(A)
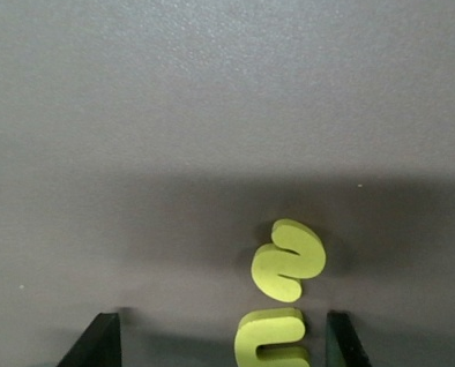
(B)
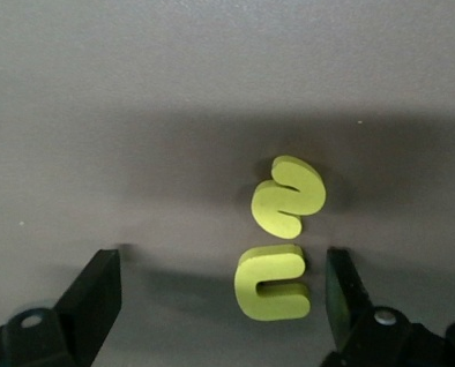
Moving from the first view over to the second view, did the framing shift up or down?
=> Down.
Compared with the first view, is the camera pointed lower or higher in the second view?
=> Lower.
